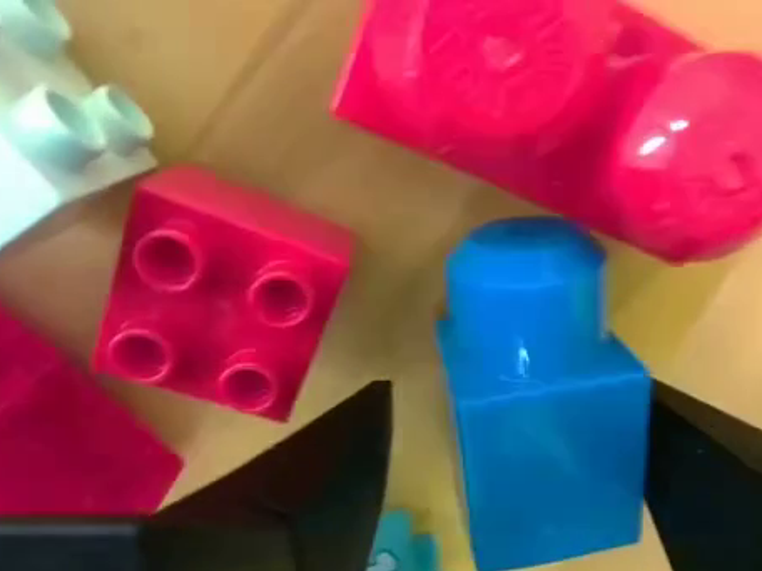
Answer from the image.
If this photo were flipped vertically, would the tray among red blocks at column 224, row 309 appear on the right or left side of the gripper?
Answer: left
In the camera view, does sliding the tray among red blocks at column 224, row 309 away from the blue block at column 540, row 409 mean moving it right or left?
Answer: left
Sorting detections by x descending, would the blue block at column 540, row 409 come before or after an object sitting exactly at the image centre?
Answer: before
